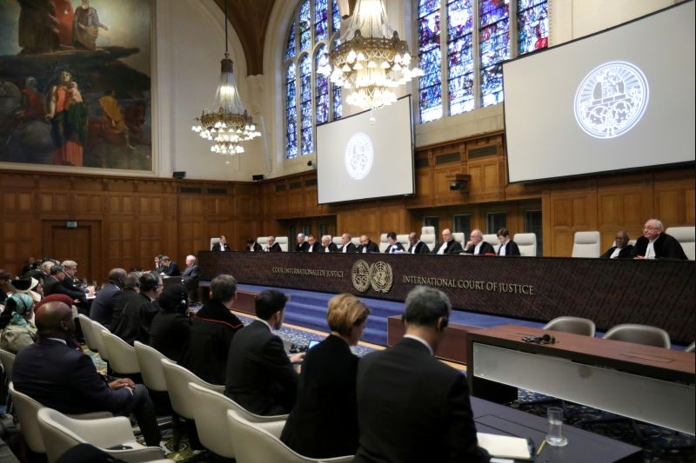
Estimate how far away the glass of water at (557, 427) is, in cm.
202.7
